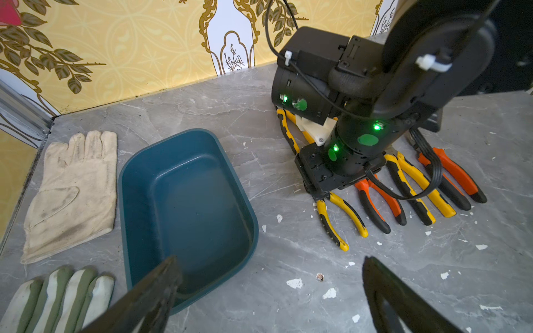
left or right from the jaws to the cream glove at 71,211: left
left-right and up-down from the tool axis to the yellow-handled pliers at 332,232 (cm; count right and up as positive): [10, -14]
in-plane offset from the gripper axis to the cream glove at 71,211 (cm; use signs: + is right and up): [-35, -14]
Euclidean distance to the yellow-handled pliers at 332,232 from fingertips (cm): 22
